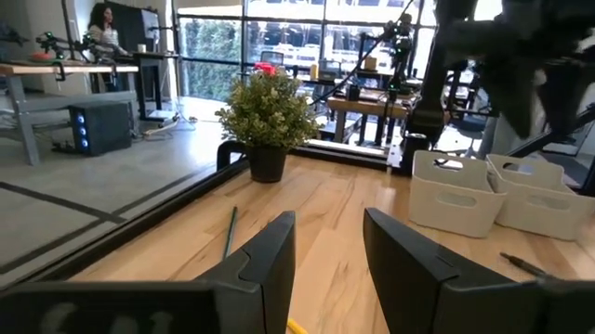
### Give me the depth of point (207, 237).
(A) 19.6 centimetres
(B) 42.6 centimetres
B

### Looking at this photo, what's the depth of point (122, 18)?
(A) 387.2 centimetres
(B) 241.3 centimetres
A

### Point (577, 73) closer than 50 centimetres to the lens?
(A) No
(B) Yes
B

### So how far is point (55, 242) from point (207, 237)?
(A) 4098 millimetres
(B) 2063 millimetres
B

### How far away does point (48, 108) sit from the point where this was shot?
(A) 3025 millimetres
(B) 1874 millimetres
A

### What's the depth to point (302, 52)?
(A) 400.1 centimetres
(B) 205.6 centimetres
A

